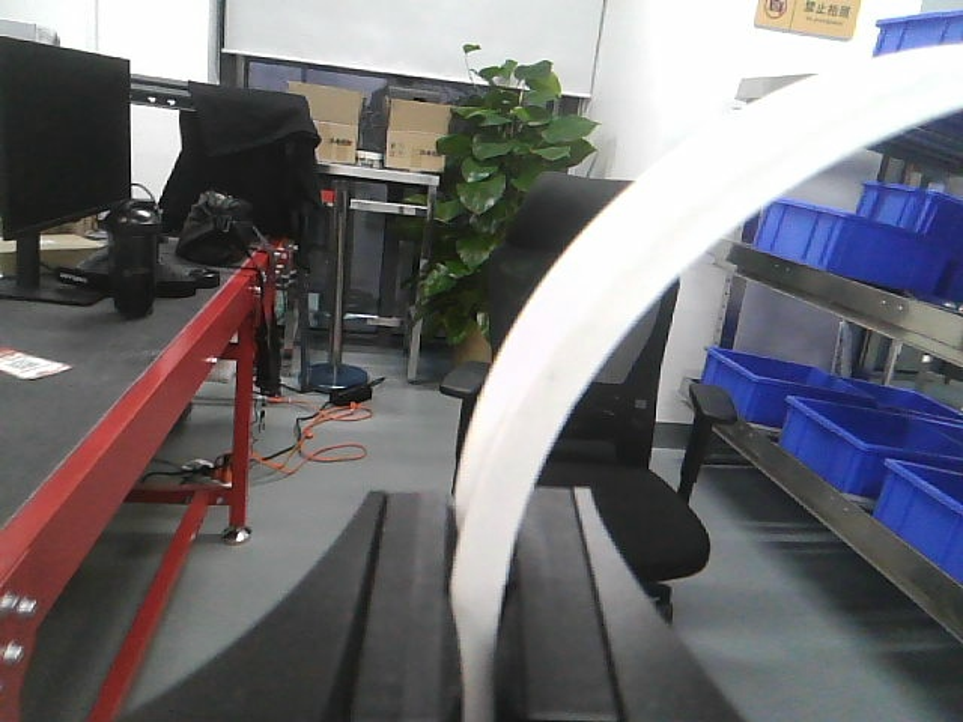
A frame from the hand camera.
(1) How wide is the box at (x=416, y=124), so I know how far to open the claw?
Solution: about 0.24 meters
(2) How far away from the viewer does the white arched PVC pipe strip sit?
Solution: about 0.08 meters
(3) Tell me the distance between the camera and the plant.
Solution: about 3.59 meters
